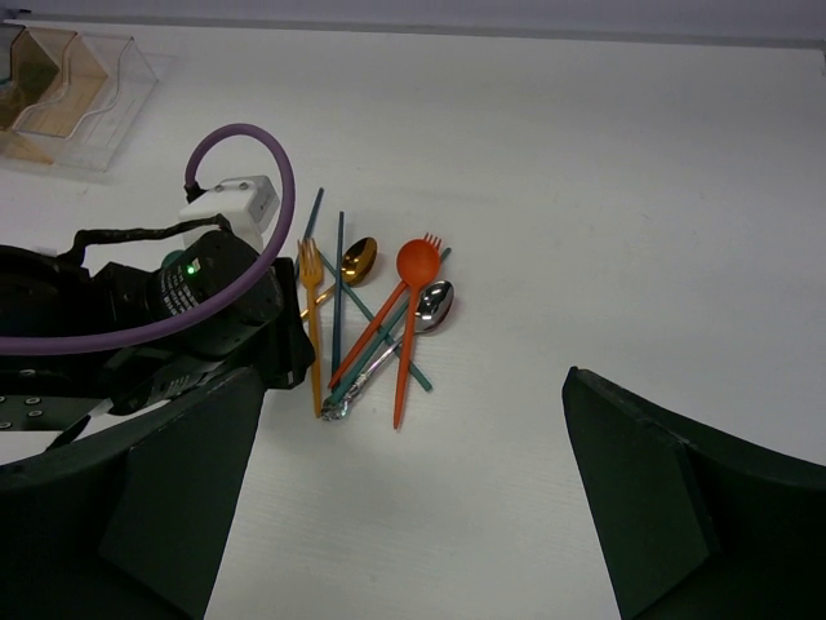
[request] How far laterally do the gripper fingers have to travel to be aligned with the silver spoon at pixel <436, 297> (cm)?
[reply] 2.4 cm to the right
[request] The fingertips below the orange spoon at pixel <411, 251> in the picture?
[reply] yes
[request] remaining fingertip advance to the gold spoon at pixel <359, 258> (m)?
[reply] roughly 0.273 m
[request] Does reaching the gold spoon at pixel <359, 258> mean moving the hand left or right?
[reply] left
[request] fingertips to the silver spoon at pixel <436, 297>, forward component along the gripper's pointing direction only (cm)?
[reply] roughly 22.6 cm
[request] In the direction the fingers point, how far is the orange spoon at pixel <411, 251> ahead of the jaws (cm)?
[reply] roughly 27.6 cm
